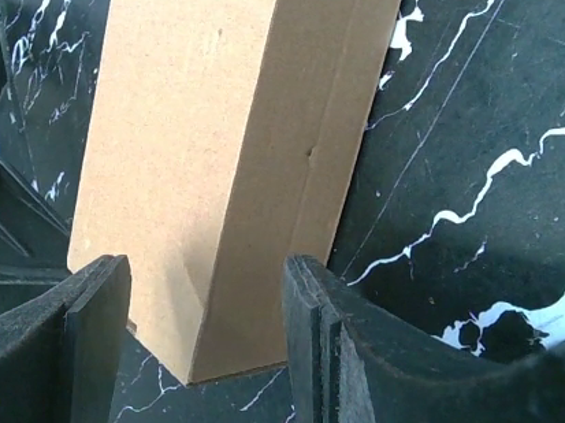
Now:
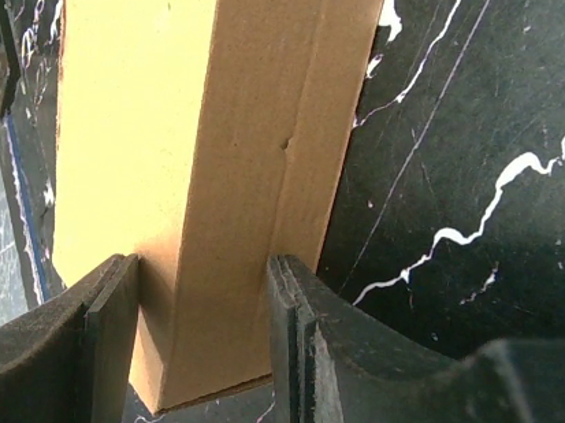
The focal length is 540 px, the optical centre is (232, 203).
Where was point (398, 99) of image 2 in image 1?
[406, 107]
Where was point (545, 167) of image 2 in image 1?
[526, 160]
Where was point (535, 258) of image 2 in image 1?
[518, 230]
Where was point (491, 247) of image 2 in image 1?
[482, 224]
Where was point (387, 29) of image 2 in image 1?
[399, 51]
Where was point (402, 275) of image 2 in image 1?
[405, 252]
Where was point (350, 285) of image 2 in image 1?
[357, 263]
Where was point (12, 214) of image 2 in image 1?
out of view
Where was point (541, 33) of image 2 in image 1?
[525, 58]
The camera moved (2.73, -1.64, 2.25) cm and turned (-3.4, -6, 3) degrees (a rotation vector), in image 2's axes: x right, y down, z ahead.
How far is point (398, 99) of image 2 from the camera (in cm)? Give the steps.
Same point in image 1: (406, 107)
Lens distortion: small
Without the rotation = (406, 107) rotated by (3.4, 6, -3) degrees = (467, 58)
Shift in x = 467 - 398 = 69 px
Pixels from centre = 467 - 232 = 235 px
Depth = (focal length * move right - pixels from centre * move ahead) / shift = (540 * 2.73 - 235 * 2.25) / 69 = (1474.2 - 528.75) / 69 = 945.45 / 69 = 13.7 cm
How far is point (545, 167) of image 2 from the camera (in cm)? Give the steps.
Same point in image 1: (526, 160)
Lens distortion: small
Without the rotation = (526, 160) rotated by (3.4, 6, -3) degrees = (603, 105)
Shift in y = 105 - 167 = -62 px
Pixels from centre = 105 - 203 = -98 px
Depth = (focal length * move down - pixels from centre * move ahead) / shift = (540 * (-1.64) - (-98) * 2.25) / (-62) = (-885.6 - (-220.5)) / (-62) = -665.1 / (-62) = 10.7 cm
